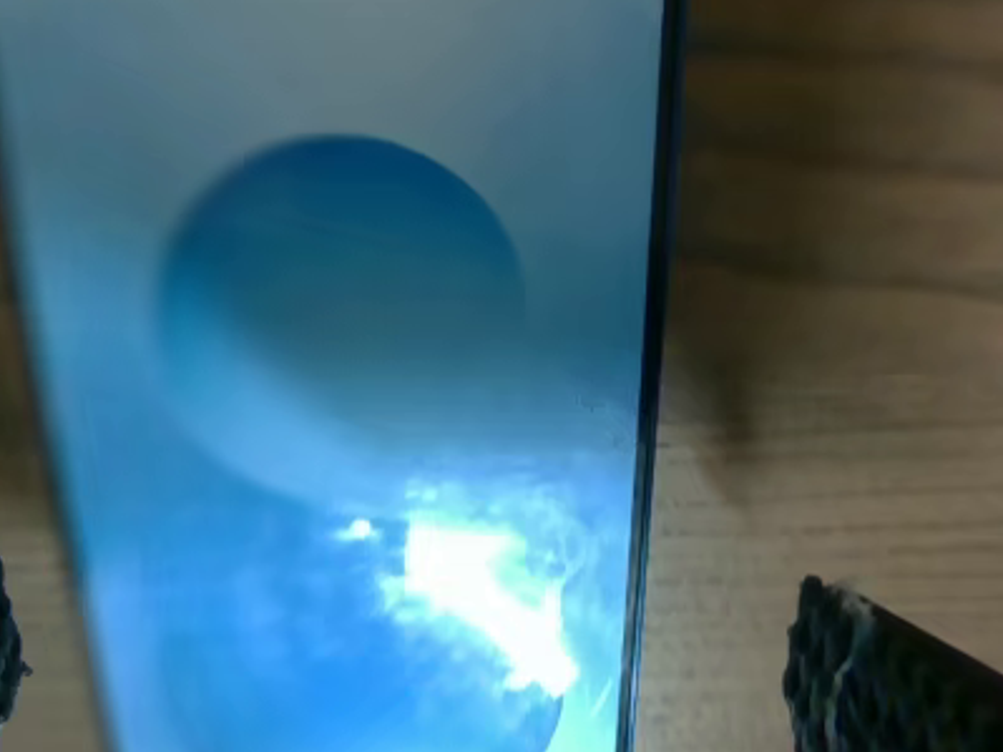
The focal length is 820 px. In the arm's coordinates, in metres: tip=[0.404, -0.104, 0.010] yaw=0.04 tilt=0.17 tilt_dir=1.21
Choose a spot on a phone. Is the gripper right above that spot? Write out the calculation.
Phone: pixel (330, 89)
Where the gripper would land: (396, 558)
Offset right in the picture ≈ -0.008 m
Offset up in the picture ≈ 0.061 m
Picture right, in the arm's axes = (cos(yaw), sin(yaw)) = (cos(0.04), sin(0.04)) = (0.999, 0.040)
Picture up, in the arm's axes = (-sin(yaw), cos(yaw)) = (-0.040, 0.999)
Move = offset right * picture right + offset up * picture up = -0.008 * (0.999, 0.040) + 0.061 * (-0.040, 0.999) = (-0.010, 0.061) m
Target = tip + move = (0.404, -0.104) + (-0.010, 0.061) = (0.394, -0.043) m
Distance to move = sqrt((-0.010)^2 + 0.061^2) = 0.062 m
Lined up (within 0.02 m)? 0.062 >= 0.02, so no
